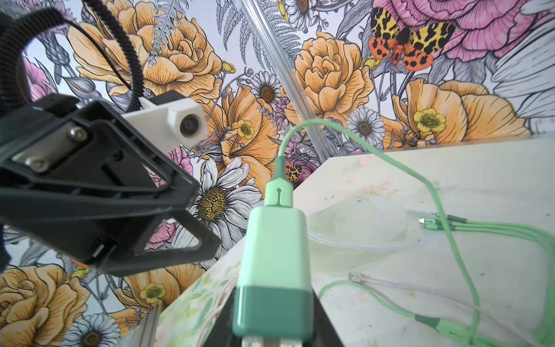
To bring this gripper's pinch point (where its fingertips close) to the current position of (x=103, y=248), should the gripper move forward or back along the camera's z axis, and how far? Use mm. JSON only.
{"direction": "forward", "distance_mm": 42}

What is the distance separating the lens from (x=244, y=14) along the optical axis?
630 mm

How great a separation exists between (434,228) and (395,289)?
0.341 ft

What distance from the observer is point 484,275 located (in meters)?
0.20

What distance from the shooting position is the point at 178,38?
1.833ft

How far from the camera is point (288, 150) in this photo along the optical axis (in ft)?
2.38

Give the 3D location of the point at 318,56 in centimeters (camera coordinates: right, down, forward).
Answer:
(13.6, -34.8, 56.8)

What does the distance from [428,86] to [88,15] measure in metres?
0.81

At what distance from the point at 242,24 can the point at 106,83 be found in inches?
16.93

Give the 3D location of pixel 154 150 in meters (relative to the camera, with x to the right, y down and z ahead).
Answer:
(-0.063, -0.016, 0.103)

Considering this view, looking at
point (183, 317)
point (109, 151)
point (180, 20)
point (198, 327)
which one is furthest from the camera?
point (180, 20)

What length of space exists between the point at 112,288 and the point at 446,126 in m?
0.91

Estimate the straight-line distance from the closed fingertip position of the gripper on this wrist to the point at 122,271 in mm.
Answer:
106

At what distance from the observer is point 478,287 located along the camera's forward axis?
0.654ft

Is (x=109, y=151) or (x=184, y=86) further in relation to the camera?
(x=184, y=86)

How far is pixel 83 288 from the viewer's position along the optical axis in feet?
1.65

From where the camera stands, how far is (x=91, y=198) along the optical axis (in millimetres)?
84

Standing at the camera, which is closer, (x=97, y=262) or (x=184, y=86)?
(x=97, y=262)

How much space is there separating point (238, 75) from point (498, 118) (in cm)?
63.2

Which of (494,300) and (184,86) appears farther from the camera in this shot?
(184,86)

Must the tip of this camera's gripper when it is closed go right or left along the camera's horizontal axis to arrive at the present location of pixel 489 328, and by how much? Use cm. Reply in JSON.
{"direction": "right", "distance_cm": 19.6}

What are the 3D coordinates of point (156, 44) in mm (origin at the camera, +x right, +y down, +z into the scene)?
(-321, -360, 538)

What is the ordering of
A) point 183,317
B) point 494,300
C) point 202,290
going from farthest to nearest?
1. point 202,290
2. point 183,317
3. point 494,300

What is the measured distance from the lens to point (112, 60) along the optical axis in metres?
0.50

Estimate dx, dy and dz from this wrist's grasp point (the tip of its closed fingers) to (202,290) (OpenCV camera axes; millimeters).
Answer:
(-178, 205, 406)

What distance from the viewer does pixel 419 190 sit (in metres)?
0.35

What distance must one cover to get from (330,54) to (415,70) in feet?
0.72
